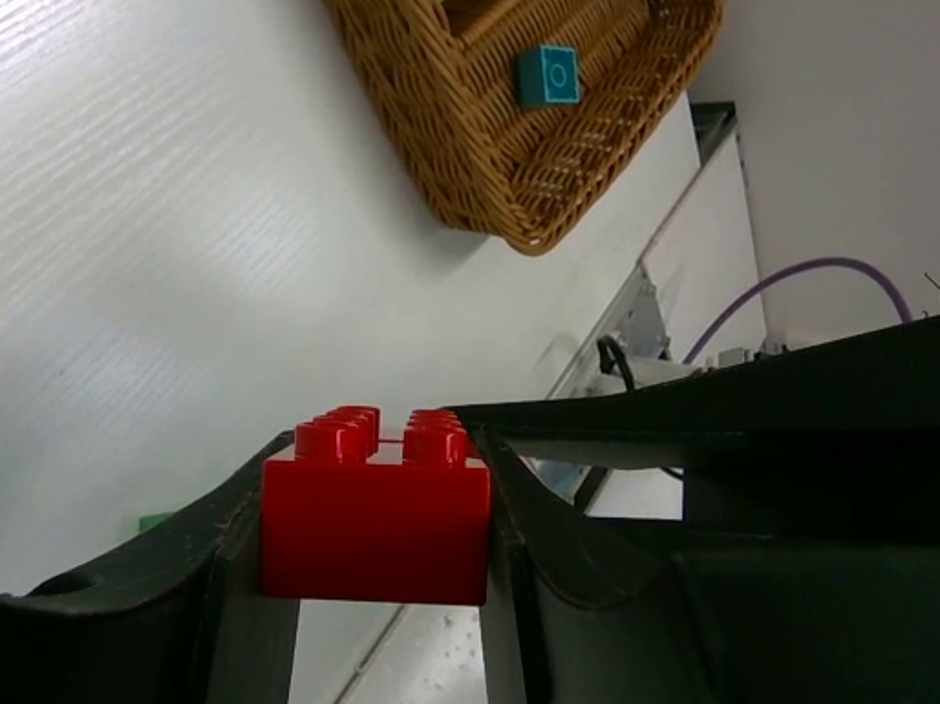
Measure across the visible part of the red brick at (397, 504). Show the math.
Actual span: about 3.2 cm
Edges: (262, 499), (491, 509)
Span in the image = sqrt((491 - 262)^2 + (509 - 499)^2) = 229 px
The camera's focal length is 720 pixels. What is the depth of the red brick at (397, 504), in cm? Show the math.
Depth = focal length * actual span / span in the image = 720 * 3.2 / 229 = 10.1 cm
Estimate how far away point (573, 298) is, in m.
0.538
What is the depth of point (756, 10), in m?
0.596
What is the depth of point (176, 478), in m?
0.323
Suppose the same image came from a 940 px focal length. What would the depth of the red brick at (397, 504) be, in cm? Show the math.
Depth = focal length * actual span / span in the image = 940 * 3.2 / 229 = 13.1 cm
